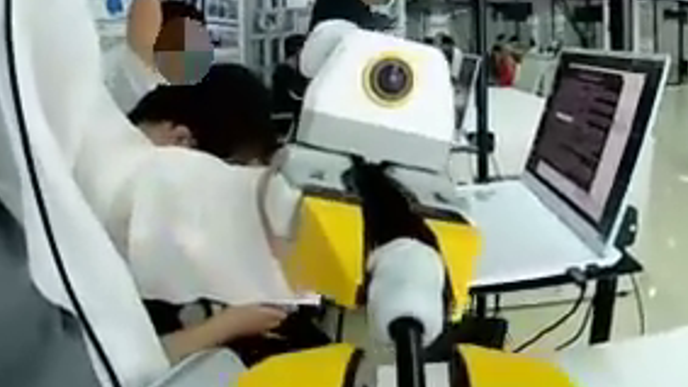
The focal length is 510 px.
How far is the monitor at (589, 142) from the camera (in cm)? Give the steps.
True size: about 22.0 cm
Edges: (569, 207), (617, 54)
Apparent size = sqrt((617 - 569)^2 + (207 - 54)^2) = 160 px
Depth = focal length * true size / apparent size = 510 * 22.0 / 160 = 70.1 cm
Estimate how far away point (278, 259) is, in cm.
30.8
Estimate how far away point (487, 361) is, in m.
0.099
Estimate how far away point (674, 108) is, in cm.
497.7
